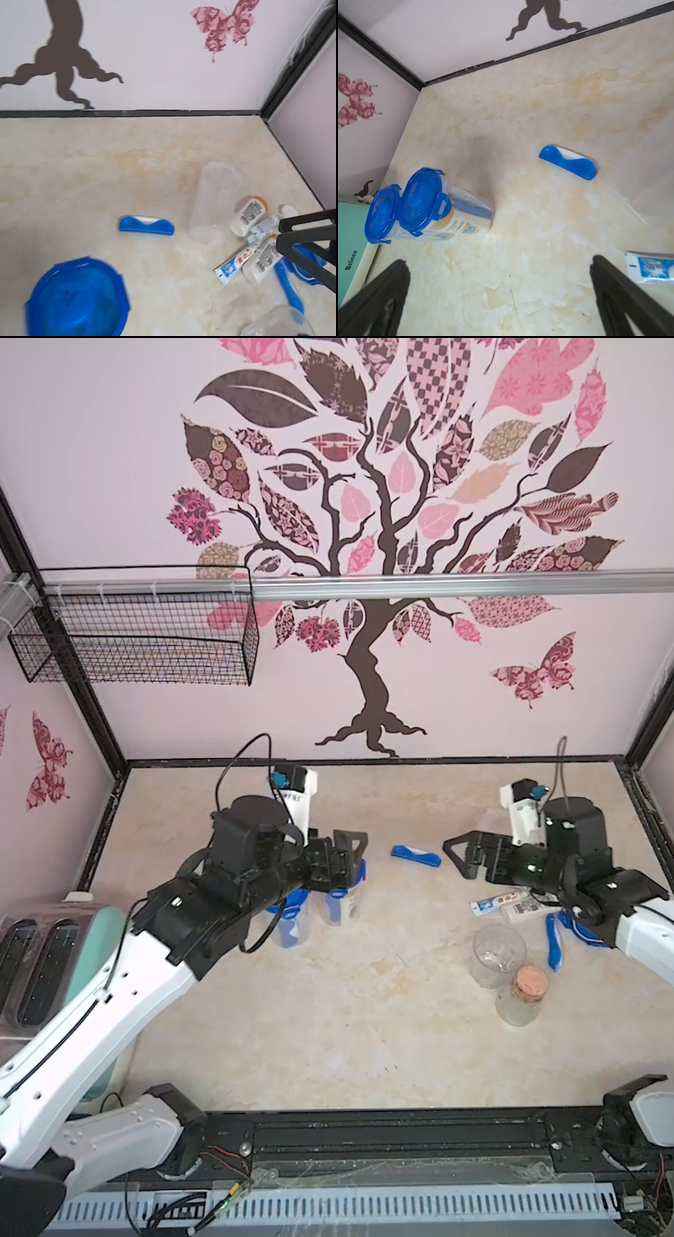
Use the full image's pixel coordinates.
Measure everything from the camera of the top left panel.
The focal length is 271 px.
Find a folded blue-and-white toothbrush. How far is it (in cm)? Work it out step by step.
Position in the image: (146, 225)
Opposite edges: (119, 223), (174, 227)
Span in the image = √((174 - 119)² + (227 - 223)²) = 55 px
True span ≈ 9.7 cm
Depth = focal length · true span / span in the image = 271 · 9.7 / 55 = 47.8 cm
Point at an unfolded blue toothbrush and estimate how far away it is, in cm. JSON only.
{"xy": [287, 286], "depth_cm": 51.8}
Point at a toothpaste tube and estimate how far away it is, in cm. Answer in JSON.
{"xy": [233, 262], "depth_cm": 49.8}
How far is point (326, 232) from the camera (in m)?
0.222
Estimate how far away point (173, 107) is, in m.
0.708
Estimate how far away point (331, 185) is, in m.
0.774
